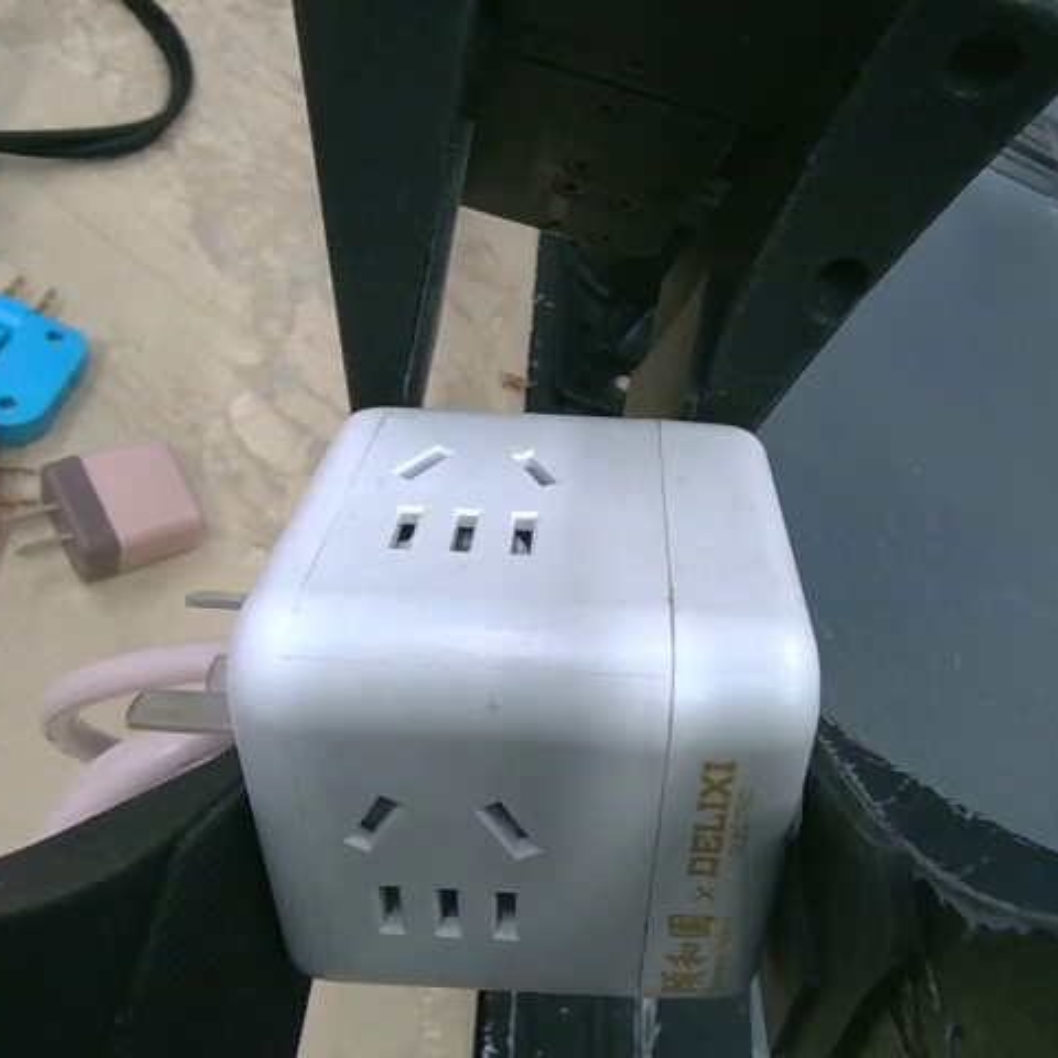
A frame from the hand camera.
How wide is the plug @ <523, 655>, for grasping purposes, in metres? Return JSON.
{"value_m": 0.056}
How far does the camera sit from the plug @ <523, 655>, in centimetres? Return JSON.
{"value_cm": 8.8}
